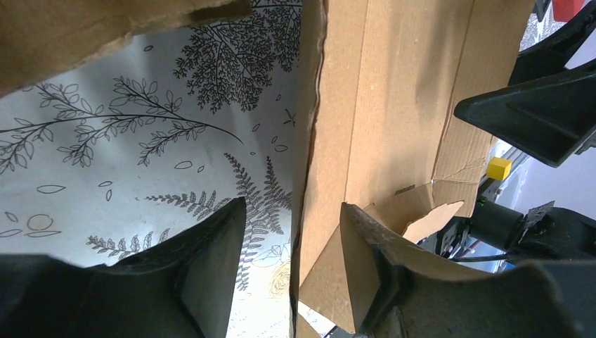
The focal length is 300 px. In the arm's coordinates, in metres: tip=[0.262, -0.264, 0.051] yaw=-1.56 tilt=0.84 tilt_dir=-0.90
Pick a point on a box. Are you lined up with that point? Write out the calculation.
Box: at (400, 56)
Where the gripper would land if lowered straight down: (249, 183)
Gap right in the image ≈ 0.126 m
Gap up in the image ≈ 0.069 m
Image right, in the arm's axes = (cos(yaw), sin(yaw)) = (cos(-1.56), sin(-1.56)) = (0.011, -1.000)
Image up, in the arm's axes = (-sin(yaw), cos(yaw)) = (1.000, 0.011)
Move = gap right × image right + gap up × image up = 0.126 × (0.011, -1.000) + 0.069 × (1.000, 0.011) = (0.070, -0.125) m
Goal = tip + move = (0.262, -0.264) + (0.070, -0.125) = (0.332, -0.389) m
Distance to move = √(0.070² + (-0.125)²) = 0.143 m
Lined up (within 0.02 m)? 0.143 ≥ 0.02, so no
